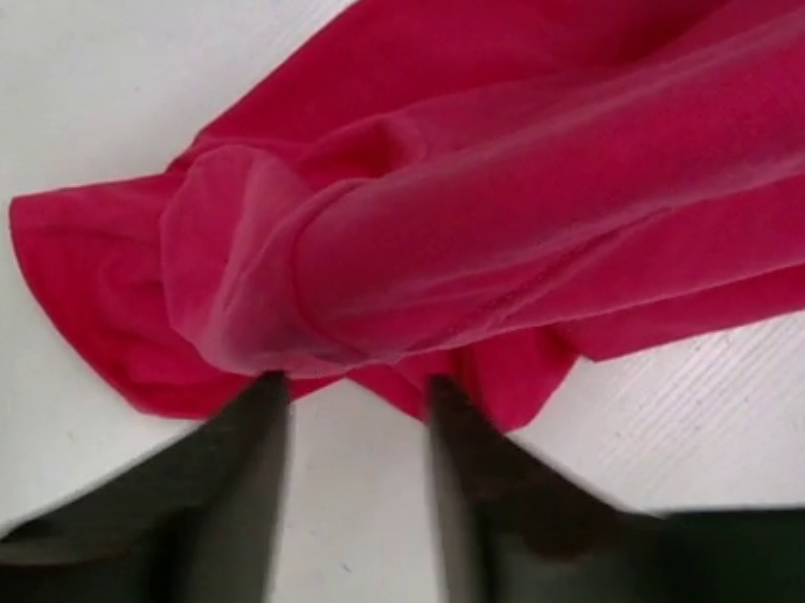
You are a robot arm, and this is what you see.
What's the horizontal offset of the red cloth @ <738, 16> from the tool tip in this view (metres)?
right: 0.141 m
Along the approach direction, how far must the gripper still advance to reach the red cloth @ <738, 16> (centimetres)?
18.0 cm
